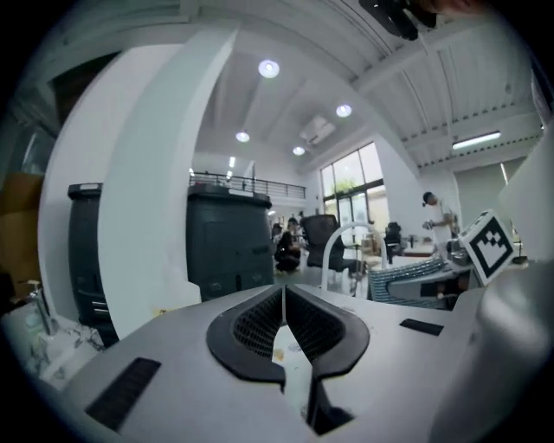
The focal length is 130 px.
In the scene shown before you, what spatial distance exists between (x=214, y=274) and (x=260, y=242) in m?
0.30

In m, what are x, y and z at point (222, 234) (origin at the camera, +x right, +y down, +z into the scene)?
(-0.276, 0.060, 0.605)

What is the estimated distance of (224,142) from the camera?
484.8 centimetres

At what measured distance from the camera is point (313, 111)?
3.85 m

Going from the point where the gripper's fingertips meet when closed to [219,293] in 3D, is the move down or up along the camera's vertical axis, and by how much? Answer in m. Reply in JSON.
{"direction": "down", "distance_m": 0.299}

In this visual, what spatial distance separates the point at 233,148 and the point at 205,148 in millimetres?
1175

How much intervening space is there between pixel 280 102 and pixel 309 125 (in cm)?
134.8

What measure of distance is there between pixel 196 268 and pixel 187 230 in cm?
17.8

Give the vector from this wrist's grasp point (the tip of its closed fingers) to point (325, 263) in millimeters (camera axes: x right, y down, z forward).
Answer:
(116, 59, 222)

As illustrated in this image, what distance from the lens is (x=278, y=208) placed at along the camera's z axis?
19.083ft

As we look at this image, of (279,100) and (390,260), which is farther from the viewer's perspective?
(279,100)

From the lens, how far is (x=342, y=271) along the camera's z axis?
49.09 inches

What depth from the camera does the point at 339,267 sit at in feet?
4.01

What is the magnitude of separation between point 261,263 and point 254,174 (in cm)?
548.1

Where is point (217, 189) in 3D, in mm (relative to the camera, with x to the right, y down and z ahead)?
(-284, -147, 558)

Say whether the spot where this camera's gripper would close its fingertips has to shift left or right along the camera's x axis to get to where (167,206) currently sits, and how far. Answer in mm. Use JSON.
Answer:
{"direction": "left", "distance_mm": 283}

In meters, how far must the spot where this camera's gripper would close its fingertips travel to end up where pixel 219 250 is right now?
0.57

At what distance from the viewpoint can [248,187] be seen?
216.21 inches

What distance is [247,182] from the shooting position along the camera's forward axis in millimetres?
5496

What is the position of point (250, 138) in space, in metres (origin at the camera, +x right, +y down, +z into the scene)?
(-1.305, -3.731, 5.220)

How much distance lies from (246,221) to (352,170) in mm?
5613

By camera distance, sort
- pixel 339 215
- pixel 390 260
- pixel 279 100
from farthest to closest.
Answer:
pixel 339 215 → pixel 279 100 → pixel 390 260

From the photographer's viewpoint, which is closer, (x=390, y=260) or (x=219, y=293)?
(x=219, y=293)

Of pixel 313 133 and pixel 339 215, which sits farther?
pixel 339 215

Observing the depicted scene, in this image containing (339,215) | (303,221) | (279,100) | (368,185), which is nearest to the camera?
(303,221)

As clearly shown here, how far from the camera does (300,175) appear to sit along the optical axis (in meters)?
6.46

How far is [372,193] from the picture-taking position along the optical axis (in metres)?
4.24
